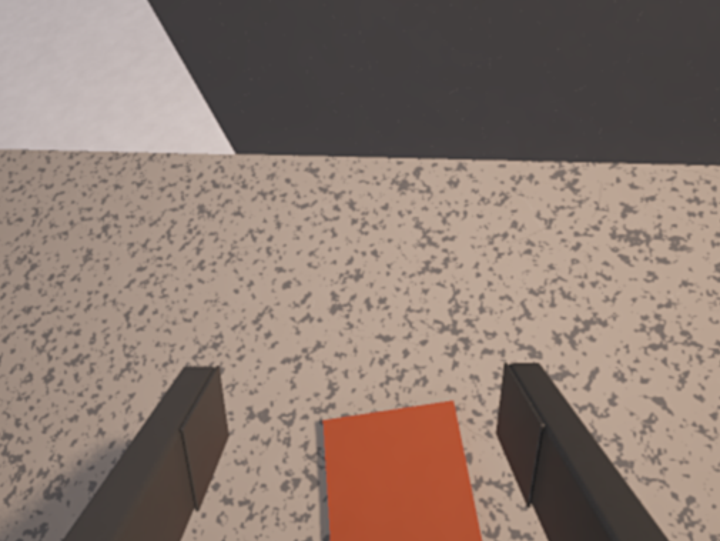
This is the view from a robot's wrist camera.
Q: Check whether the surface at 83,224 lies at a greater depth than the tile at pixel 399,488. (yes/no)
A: yes
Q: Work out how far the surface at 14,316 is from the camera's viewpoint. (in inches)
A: About 12.6 inches from the camera.
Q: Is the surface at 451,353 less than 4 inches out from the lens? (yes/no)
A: no
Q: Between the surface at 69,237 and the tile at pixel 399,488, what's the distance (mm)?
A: ~305 millimetres
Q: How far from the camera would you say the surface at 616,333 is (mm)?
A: Roughly 237 millimetres from the viewpoint.
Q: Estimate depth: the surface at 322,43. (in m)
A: 0.610 metres or so.
